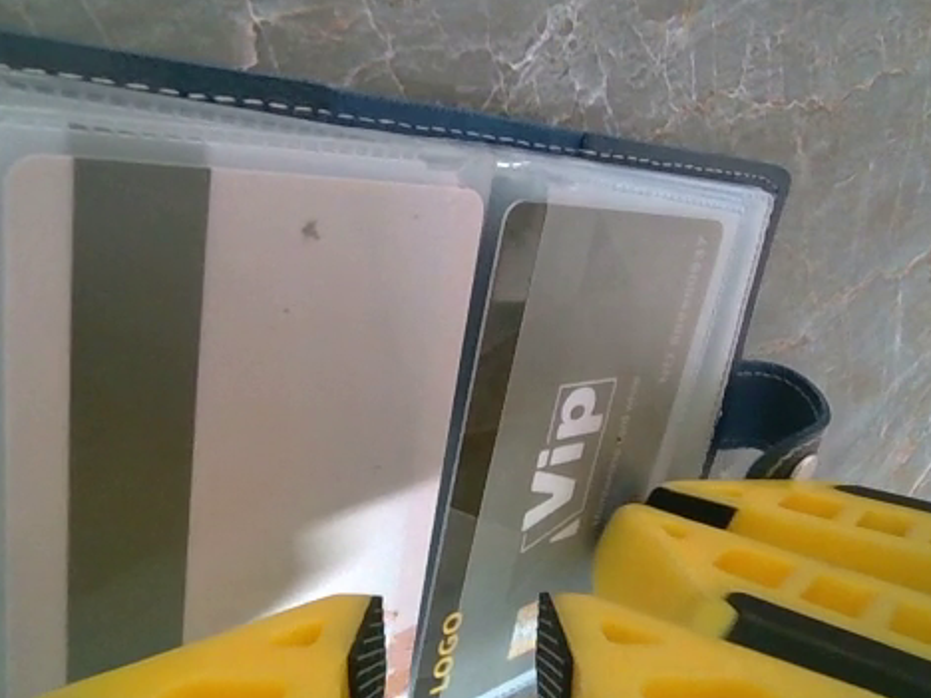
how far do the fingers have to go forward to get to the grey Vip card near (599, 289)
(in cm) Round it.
4 centimeters.
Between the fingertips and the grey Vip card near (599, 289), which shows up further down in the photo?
The fingertips.
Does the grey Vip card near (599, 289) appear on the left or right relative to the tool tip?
Right.
